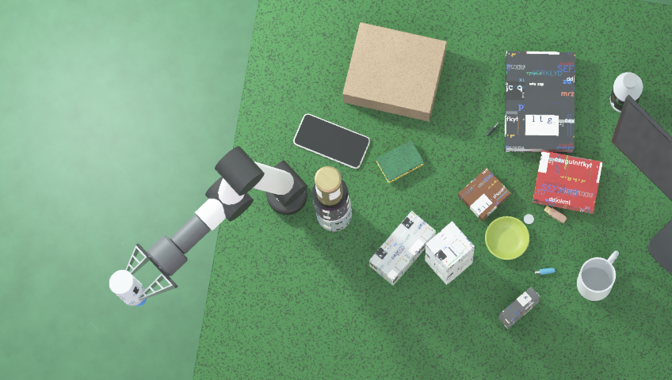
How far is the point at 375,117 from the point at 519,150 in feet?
1.033

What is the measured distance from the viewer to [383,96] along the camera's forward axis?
5.507 m

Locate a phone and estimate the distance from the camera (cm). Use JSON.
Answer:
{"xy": [331, 141], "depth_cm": 555.7}

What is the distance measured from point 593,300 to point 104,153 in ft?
4.396

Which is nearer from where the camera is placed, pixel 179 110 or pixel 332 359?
pixel 332 359

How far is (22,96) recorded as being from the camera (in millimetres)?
6226

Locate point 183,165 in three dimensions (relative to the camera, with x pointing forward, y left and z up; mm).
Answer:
(6180, 360, 57)

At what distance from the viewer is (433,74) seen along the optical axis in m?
5.514

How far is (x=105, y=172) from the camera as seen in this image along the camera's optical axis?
6.181m

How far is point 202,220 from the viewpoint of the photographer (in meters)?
5.155

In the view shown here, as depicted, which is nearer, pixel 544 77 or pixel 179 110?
pixel 544 77

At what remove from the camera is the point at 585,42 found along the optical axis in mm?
5597

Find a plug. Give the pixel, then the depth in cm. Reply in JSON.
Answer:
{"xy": [555, 214], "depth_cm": 550.8}

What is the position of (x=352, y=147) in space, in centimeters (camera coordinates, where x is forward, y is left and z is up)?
(555.3, -3.4, 9.0)

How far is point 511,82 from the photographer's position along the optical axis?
5547mm

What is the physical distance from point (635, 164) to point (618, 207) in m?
0.174

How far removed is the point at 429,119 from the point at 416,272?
1.078ft

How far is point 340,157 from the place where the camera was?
18.204 feet

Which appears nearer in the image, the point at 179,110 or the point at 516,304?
the point at 516,304
